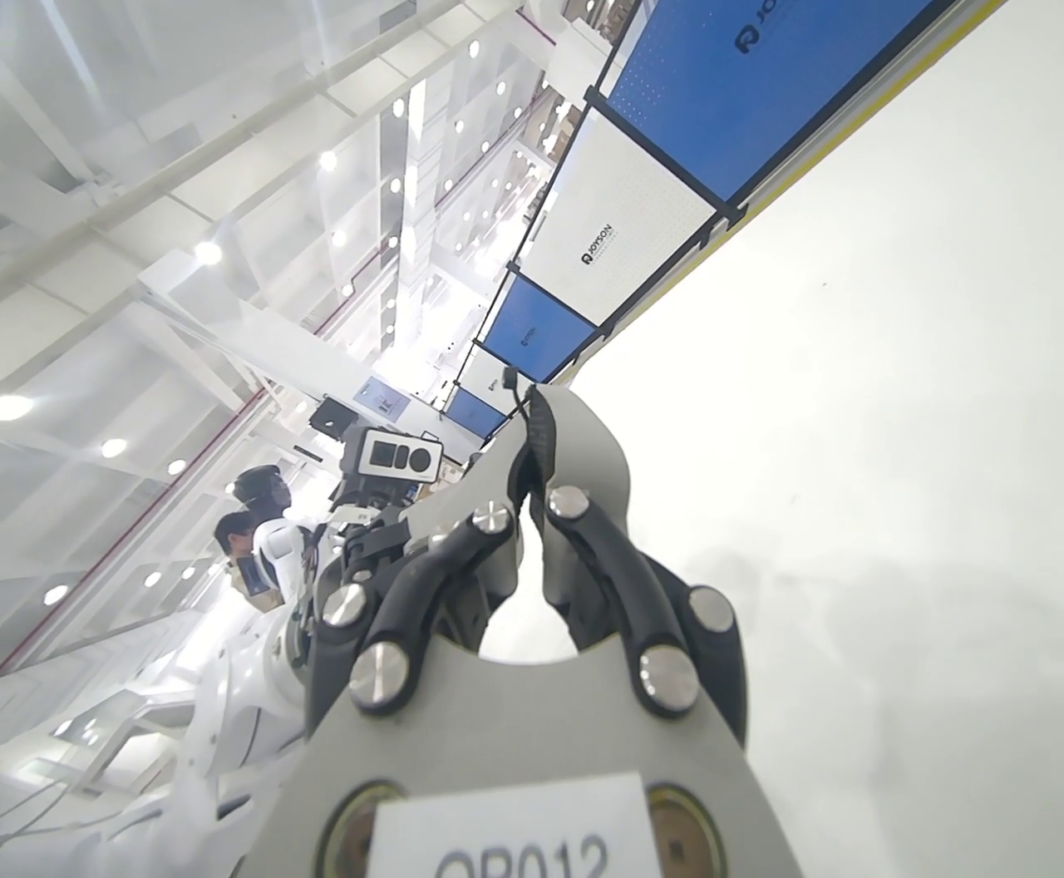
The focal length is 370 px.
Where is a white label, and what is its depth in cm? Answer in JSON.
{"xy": [588, 827], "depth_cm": 4.3}
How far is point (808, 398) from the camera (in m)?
0.234
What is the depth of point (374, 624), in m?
0.066
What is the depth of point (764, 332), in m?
0.310
